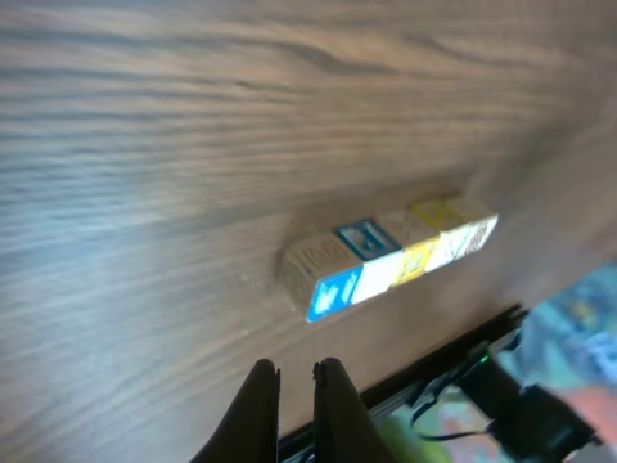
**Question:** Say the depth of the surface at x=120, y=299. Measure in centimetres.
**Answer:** 16.8

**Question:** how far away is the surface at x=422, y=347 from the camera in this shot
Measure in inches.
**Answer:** 18.9

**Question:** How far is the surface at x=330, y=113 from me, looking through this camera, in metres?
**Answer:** 0.172

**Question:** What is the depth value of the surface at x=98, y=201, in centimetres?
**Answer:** 13.5

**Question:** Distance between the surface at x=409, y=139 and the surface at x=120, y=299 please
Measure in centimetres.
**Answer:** 15.6

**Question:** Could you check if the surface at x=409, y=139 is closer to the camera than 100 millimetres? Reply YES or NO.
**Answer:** NO

